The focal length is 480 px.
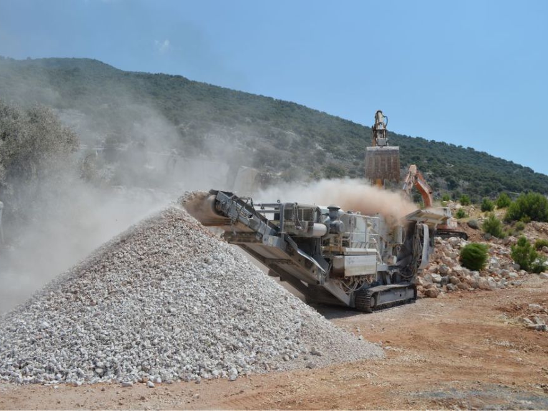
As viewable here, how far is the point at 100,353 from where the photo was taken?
17.9 feet

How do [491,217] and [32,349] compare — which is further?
[491,217]

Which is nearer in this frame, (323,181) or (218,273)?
(218,273)

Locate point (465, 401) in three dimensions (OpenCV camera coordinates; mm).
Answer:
(2067, 2113, 5168)

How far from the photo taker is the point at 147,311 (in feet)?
19.8

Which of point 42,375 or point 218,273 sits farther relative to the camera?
point 218,273

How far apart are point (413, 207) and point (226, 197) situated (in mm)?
7812

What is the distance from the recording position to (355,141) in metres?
55.8

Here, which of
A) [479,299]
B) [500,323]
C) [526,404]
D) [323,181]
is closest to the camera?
[526,404]

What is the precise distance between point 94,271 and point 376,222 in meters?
7.64

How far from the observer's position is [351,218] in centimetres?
1107

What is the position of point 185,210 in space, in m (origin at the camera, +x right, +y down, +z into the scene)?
(-1.56, 0.08, 8.53)

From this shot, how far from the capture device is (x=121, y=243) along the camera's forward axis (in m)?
7.53

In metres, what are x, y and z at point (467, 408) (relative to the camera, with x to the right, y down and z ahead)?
(2.01, 2.11, 4.96)

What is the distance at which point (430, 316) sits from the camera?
38.3 ft

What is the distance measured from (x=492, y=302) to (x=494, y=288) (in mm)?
3048

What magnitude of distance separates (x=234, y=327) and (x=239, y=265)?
1472 mm

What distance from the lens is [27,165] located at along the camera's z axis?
1443cm

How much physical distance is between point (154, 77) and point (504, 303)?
165 feet

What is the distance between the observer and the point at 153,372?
210 inches

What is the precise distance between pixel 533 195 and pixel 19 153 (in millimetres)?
27990

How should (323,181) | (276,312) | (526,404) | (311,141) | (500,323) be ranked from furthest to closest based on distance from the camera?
(311,141), (323,181), (500,323), (276,312), (526,404)

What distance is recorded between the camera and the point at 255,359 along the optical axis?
597 cm
